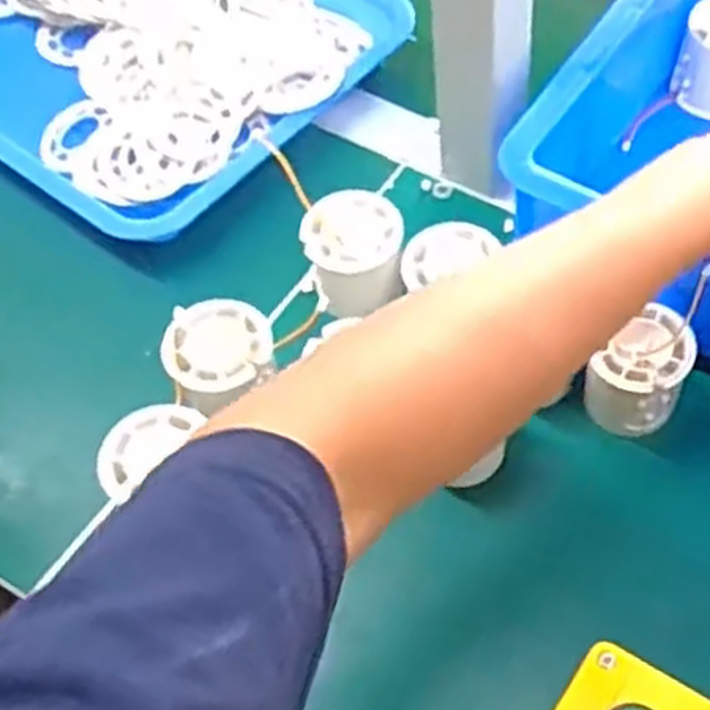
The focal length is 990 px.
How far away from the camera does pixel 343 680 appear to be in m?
0.522

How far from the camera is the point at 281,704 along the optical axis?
0.294m

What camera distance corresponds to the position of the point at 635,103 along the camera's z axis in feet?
2.172

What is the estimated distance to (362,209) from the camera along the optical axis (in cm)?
58.3

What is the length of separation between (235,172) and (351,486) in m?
0.364

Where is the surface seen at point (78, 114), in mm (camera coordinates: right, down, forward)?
(-180, -155, 718)

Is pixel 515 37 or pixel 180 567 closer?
pixel 180 567

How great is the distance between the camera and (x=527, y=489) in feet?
1.779

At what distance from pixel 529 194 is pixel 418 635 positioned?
0.248m

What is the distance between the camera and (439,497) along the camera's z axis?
21.42 inches

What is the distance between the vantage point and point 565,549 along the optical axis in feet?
1.763

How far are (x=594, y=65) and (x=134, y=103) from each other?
296 mm

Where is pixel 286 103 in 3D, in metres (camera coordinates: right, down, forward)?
(-0.042, -0.162, 0.694)

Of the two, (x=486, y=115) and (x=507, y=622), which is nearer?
(x=507, y=622)

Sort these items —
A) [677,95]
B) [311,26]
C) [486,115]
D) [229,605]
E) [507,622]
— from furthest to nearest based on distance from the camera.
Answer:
[311,26]
[677,95]
[486,115]
[507,622]
[229,605]

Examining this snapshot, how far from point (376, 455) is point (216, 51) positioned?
0.437m

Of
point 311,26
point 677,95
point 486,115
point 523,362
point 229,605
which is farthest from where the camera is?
point 311,26

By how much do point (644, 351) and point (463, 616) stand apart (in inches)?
6.87

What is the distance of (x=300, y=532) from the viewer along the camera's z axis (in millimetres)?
304

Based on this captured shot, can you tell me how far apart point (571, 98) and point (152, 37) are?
295mm

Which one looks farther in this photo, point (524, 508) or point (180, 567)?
point (524, 508)

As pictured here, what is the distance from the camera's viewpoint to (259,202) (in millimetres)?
661

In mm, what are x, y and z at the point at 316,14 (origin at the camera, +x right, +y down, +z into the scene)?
(-23, -235, 746)
